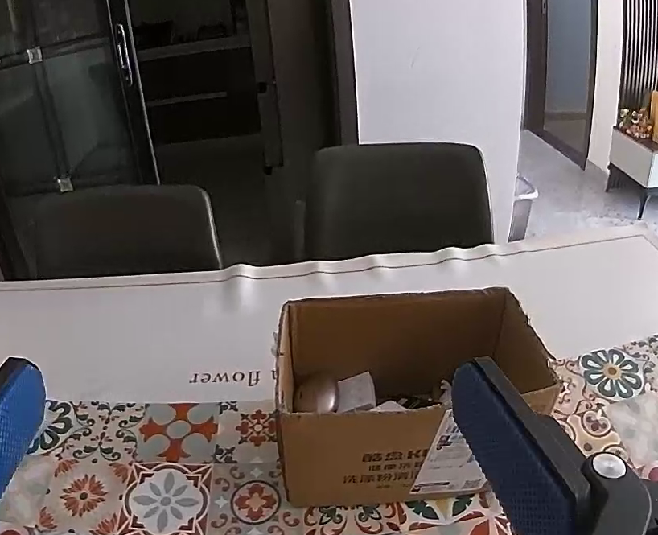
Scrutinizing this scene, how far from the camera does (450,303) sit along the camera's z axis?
1.610 ft

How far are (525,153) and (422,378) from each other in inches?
122.64

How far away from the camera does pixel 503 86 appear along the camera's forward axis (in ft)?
5.04

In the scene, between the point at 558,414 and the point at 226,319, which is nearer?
the point at 558,414

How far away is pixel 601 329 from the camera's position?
0.64 meters

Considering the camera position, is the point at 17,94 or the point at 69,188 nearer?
the point at 17,94

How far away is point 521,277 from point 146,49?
3099mm

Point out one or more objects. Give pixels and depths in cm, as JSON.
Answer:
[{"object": "worktop", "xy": [109, 319], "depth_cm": 70.2}, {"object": "cardboard box", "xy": [415, 384], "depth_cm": 55.1}]

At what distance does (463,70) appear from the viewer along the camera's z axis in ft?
4.90

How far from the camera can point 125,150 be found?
1638 millimetres

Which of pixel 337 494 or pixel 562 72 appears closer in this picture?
pixel 337 494

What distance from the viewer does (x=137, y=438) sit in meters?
0.52

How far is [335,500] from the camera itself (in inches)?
17.25

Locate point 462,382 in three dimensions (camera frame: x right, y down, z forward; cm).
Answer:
(3.3, 2.9, 11.8)

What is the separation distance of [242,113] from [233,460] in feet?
10.43

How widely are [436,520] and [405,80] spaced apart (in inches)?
53.35

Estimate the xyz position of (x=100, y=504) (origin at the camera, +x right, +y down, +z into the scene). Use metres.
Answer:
(-0.226, 0.254, 0.434)

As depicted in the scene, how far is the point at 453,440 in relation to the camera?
39.0 centimetres
